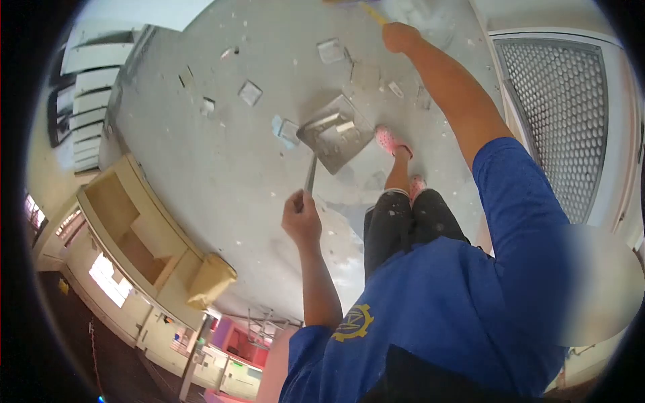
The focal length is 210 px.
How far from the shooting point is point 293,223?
15.17 inches

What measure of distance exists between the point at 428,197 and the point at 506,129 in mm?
661

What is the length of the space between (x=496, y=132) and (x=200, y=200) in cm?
201.6

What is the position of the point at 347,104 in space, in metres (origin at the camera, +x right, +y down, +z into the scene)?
(0.028, -0.456, 1.029)

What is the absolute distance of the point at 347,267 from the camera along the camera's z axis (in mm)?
1815

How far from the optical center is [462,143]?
0.772ft

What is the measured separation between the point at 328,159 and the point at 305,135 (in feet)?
0.63

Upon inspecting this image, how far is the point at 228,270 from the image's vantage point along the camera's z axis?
216.2 centimetres

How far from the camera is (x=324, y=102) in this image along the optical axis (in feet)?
3.38

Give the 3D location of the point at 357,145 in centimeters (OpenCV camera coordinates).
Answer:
(8.7, -25.3, 113.0)

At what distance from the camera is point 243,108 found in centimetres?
110.4

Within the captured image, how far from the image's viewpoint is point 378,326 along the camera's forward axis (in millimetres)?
242

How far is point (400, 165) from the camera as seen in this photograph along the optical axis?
1016mm

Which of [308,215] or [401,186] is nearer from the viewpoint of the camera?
[308,215]

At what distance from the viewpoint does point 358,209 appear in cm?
141.1

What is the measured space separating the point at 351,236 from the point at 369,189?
0.49m

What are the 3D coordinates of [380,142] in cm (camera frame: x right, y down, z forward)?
(20.8, -26.2, 109.6)

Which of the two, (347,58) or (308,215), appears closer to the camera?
(308,215)

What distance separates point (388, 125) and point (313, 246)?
0.86m

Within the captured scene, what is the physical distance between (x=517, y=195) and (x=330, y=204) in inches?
50.02
